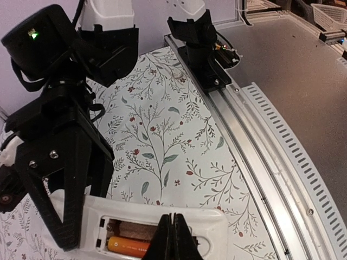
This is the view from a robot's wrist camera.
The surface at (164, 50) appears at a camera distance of 52.5 cm.
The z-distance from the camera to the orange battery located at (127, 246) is 9.0 cm.
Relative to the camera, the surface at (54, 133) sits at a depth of 11.5 cm.
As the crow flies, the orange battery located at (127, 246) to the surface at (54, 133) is 9.1 cm.
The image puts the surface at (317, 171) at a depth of 24.1 cm.
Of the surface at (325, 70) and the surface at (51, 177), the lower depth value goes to the surface at (51, 177).
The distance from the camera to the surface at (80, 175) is 10.8 cm.
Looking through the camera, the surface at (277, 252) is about 19.3 cm away.
